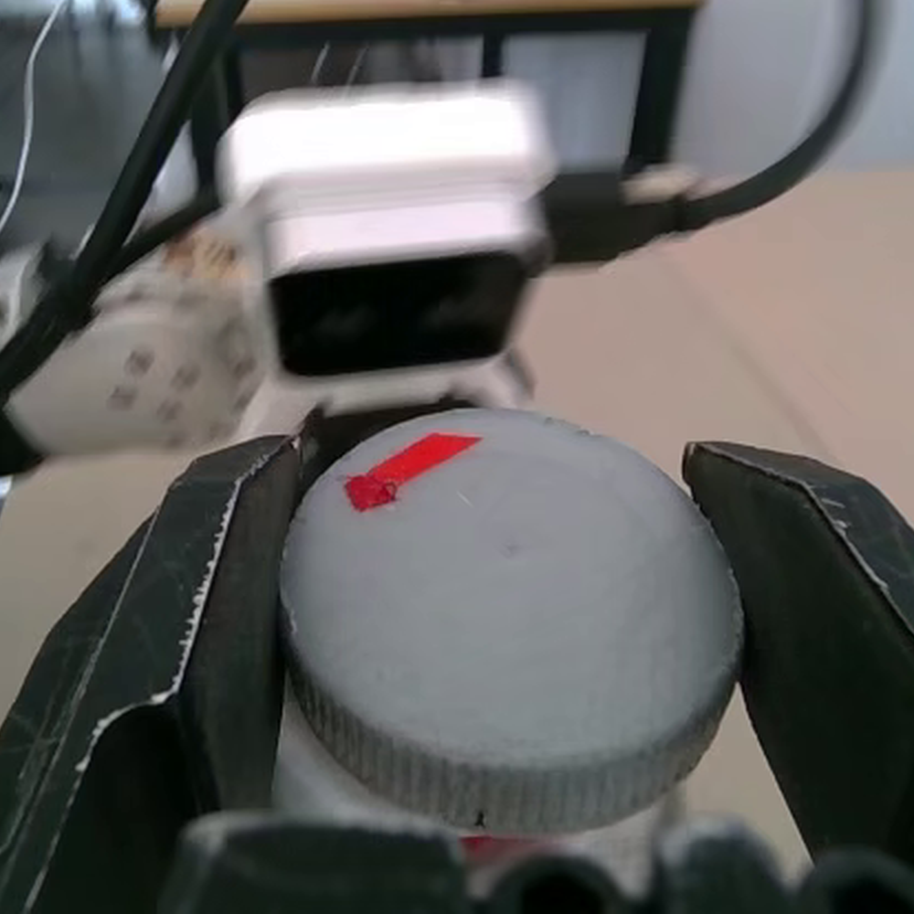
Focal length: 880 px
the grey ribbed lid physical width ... 4.3 cm.
